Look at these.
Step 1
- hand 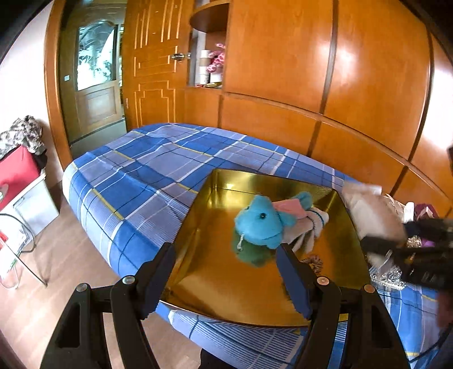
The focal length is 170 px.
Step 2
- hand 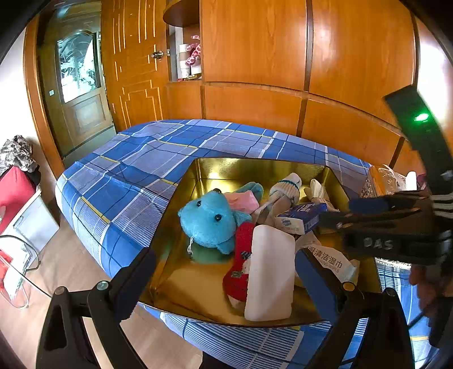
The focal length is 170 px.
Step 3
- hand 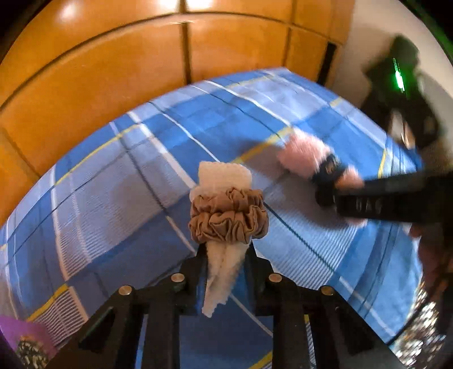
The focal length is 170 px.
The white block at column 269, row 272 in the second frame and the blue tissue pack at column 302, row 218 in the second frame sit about 0.09 metres from each other.
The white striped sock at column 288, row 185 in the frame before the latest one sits 0.27 metres from the camera.
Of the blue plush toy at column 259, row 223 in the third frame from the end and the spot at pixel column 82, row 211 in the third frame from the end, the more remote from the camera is the spot at pixel column 82, row 211 in the third frame from the end.
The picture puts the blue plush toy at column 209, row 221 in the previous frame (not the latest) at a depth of 0.20 metres.
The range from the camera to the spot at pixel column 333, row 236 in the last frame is 0.14 metres.
